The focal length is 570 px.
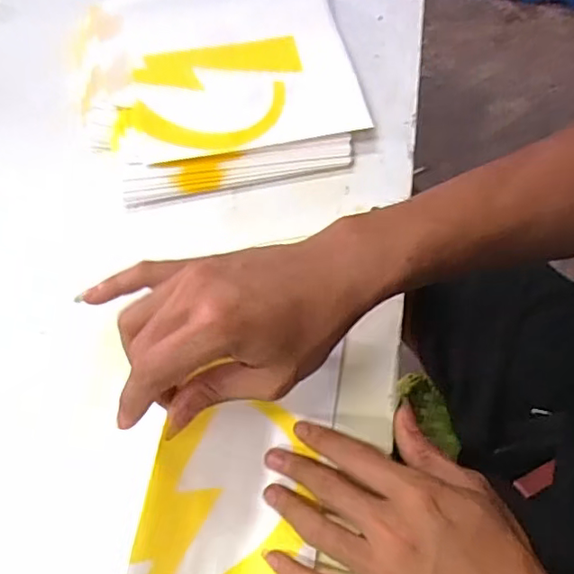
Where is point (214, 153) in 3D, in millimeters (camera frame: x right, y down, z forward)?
(-54, -98, 434)

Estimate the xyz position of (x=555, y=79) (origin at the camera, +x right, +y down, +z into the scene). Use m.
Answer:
(0.691, -0.530, 1.496)

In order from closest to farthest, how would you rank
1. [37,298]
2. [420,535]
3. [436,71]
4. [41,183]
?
1. [420,535]
2. [37,298]
3. [41,183]
4. [436,71]

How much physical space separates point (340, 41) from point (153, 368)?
0.37 meters

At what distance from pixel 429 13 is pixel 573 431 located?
1.54 m

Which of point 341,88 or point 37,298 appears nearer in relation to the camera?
point 37,298

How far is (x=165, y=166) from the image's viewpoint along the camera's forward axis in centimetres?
43.2

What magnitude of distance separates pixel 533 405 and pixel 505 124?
1.16 metres

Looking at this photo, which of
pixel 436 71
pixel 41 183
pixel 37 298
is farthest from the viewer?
pixel 436 71

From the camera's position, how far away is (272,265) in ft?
0.93

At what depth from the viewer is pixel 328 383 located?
367 millimetres

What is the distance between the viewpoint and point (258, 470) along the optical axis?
345 millimetres

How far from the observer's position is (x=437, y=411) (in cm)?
56.7

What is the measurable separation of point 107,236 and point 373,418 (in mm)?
229

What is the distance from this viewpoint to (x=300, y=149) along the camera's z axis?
441 mm

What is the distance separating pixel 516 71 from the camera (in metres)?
1.51

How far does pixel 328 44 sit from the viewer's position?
0.50 metres

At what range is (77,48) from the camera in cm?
51.3

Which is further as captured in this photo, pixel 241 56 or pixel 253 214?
pixel 241 56

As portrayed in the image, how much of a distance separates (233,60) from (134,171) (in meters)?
0.13

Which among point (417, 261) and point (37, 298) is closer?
point (417, 261)

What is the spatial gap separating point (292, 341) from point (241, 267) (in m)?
0.04

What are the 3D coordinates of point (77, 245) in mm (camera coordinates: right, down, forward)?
(-151, -29, 419)
